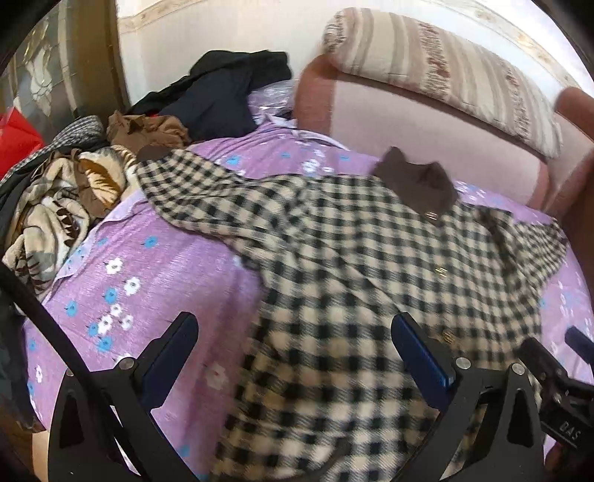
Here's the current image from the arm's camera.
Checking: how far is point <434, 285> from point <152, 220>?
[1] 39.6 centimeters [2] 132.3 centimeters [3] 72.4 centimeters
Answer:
1
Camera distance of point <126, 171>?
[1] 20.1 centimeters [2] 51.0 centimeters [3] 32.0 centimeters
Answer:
3
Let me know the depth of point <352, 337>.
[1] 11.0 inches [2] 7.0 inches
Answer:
2
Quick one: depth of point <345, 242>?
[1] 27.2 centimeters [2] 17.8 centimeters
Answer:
1
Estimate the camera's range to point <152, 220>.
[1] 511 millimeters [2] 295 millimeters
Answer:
2
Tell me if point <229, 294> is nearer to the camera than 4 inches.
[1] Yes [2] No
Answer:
2
